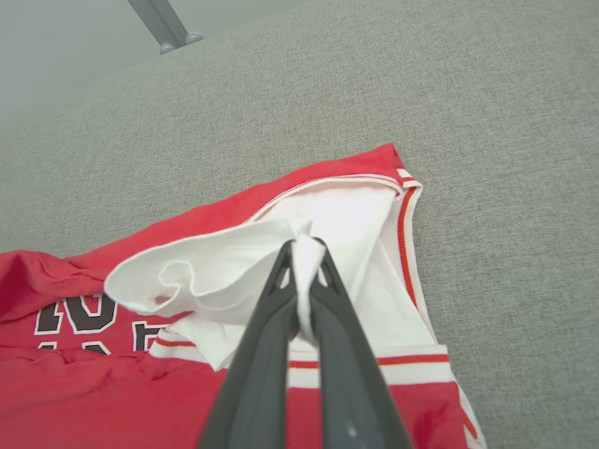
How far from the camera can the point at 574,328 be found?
14.9cm

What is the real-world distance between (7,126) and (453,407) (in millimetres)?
594

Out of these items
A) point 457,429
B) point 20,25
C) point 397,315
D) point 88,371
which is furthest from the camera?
point 20,25

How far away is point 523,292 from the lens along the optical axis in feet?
0.524

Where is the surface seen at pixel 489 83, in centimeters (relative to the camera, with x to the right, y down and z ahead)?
(13.4, -10.0, 21.7)

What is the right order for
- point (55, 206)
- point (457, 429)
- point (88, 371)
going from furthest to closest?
point (55, 206) → point (88, 371) → point (457, 429)

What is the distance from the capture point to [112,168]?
11.05 inches

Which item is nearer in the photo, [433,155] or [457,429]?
[457,429]

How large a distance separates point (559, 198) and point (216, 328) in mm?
203

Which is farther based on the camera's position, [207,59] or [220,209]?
[207,59]

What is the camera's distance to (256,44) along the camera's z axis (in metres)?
0.320

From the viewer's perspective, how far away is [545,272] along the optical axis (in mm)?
160

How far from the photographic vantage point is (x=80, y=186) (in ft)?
0.928

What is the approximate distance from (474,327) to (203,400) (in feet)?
0.491

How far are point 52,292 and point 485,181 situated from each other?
0.294 metres

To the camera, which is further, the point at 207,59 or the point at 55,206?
the point at 207,59

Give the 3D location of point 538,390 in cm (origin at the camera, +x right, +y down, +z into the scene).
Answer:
(11.3, 7.8, 14.4)

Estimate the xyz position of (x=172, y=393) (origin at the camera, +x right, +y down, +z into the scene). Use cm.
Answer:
(-7.4, 9.8, 17.5)

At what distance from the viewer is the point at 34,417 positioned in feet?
0.626

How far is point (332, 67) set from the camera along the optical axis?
0.869 feet

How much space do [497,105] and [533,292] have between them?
0.414 ft

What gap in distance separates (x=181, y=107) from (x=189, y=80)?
4.2 cm

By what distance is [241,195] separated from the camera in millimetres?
209
